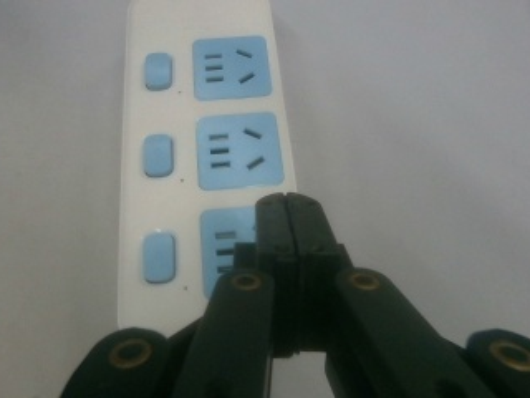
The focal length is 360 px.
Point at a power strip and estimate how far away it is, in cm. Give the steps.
Position in the image: (207, 153)
Opposite edges: (123, 164), (292, 169)
Apparent size = √((292 − 123)² + (169 − 164)²) = 169 px
True size ≈ 7.0 cm
Depth = focal length × true size ÷ apparent size = 360 × 7.0 ÷ 169 = 14.9 cm
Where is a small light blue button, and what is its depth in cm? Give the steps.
Position in the image: (159, 242)
Opposite edges: (159, 232), (159, 282)
Apparent size = 282 − 232 = 50 px
True size ≈ 1.8 cm
Depth = focal length × true size ÷ apparent size = 360 × 1.8 ÷ 50 = 13.0 cm
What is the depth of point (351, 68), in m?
0.20
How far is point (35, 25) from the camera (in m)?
0.21
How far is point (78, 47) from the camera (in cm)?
20.2
